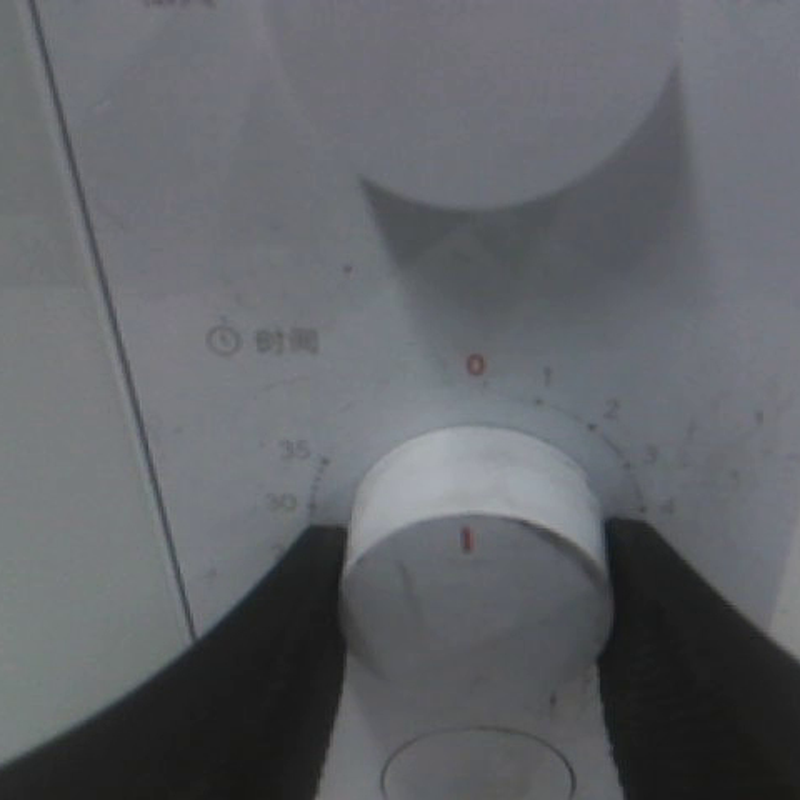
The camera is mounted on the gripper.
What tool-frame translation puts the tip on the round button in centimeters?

right 0.2 centimeters / down 5.2 centimeters / forward 1.5 centimeters

